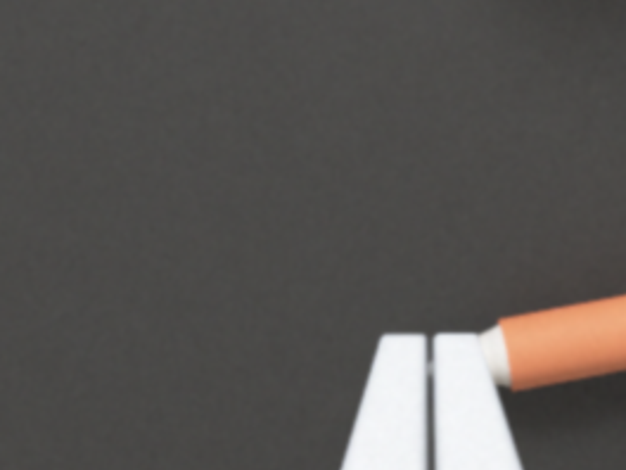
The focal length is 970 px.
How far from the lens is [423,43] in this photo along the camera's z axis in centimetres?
14.4

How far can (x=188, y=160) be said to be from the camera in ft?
0.49

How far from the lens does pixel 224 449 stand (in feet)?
0.53

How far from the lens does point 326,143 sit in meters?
0.15

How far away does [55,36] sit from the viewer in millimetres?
148

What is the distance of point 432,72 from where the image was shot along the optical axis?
0.14 meters

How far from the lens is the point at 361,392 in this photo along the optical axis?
6.18 inches
